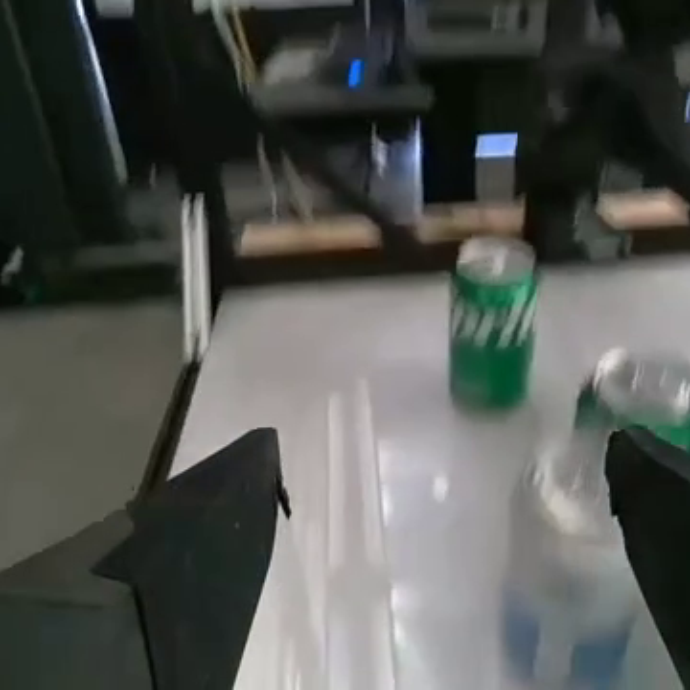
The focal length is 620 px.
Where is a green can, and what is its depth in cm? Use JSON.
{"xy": [495, 321], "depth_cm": 43.2}
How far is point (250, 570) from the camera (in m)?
0.090
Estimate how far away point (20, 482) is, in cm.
156.2
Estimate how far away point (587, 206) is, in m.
0.664
